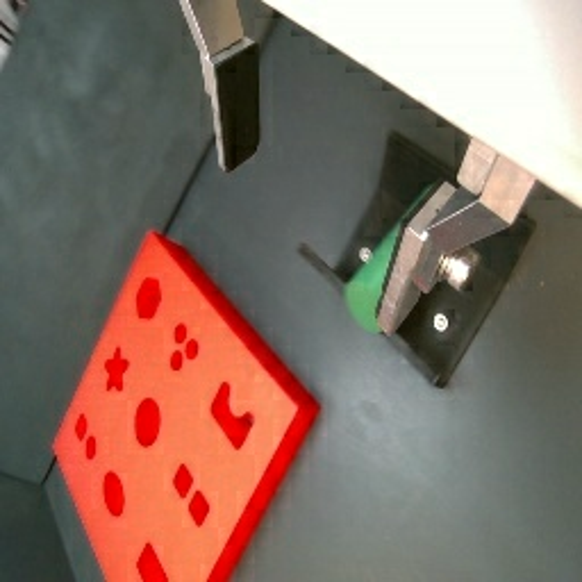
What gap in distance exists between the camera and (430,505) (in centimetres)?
27.1

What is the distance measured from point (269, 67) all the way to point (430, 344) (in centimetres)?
29.4

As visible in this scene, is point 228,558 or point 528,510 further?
point 228,558

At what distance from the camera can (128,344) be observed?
38.1 cm

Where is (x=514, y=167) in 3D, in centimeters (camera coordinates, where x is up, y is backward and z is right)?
(2.3, -8.5, 5.5)

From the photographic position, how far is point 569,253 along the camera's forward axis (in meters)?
0.25

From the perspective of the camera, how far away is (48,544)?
44.3 cm

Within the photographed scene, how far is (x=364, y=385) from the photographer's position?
30.8cm

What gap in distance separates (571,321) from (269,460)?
0.23m

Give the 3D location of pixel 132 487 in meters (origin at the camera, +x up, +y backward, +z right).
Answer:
(-0.143, -0.348, -0.149)

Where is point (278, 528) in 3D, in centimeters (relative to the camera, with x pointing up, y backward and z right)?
(-16.2, -32.5, -0.5)

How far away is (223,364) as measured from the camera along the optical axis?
0.32 metres

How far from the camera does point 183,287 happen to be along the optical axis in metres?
0.35

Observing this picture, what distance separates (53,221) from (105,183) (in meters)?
0.07

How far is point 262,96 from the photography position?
41.0 cm

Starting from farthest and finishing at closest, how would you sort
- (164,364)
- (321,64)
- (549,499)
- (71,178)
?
(71,178), (321,64), (164,364), (549,499)

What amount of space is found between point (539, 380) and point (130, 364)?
366mm

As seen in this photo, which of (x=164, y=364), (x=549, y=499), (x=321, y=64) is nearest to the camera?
(x=549, y=499)

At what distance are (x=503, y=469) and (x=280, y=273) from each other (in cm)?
22.4

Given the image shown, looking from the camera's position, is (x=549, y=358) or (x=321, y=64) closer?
(x=549, y=358)

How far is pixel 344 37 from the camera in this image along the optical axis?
7.9 cm

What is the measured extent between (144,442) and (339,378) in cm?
20.2

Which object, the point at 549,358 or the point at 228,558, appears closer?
the point at 549,358
